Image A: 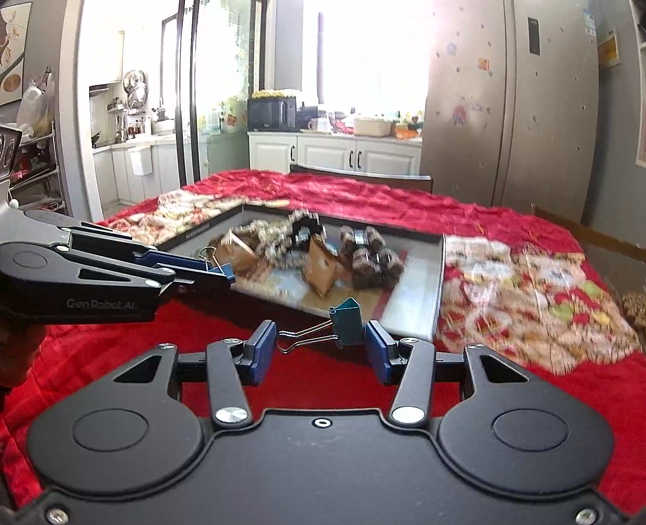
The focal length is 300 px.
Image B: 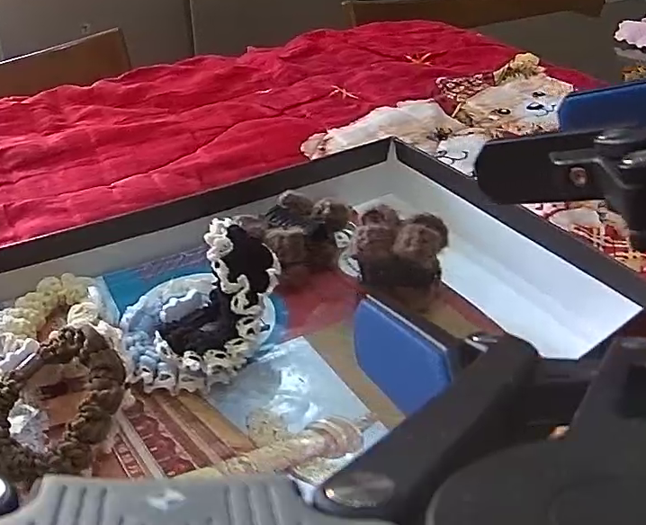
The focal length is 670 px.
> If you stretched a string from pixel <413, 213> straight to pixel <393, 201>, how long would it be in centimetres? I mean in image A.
7.3
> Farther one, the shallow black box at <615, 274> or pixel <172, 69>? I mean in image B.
pixel <172, 69>
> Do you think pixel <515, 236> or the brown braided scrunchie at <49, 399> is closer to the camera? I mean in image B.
brown braided scrunchie at <49, 399>
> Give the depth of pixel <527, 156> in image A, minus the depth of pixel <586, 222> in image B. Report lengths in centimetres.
71.6
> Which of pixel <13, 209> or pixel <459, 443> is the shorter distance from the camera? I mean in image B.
pixel <459, 443>
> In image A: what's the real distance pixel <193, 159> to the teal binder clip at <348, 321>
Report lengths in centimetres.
211.1
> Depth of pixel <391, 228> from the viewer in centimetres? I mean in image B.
31.1
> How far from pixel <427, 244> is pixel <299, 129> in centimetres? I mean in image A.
192.9
